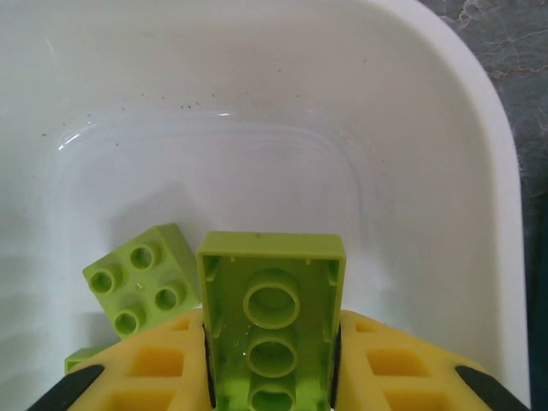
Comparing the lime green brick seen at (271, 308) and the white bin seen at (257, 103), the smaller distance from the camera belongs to the lime green brick.
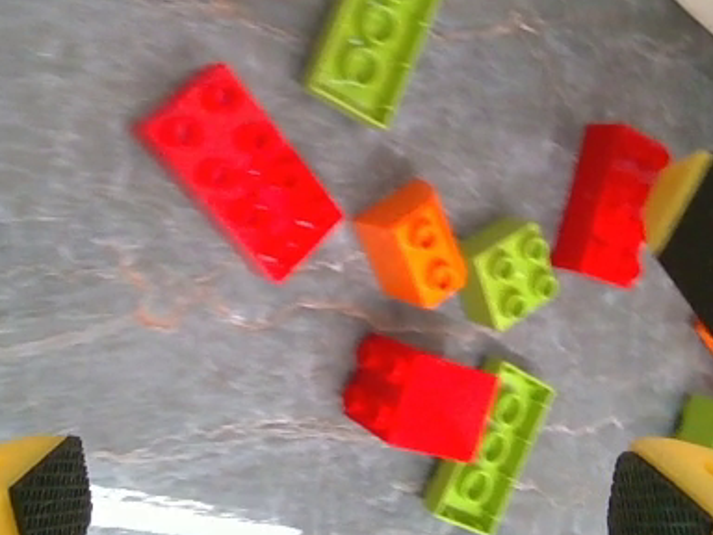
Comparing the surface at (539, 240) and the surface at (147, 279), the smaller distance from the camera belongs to the surface at (147, 279).
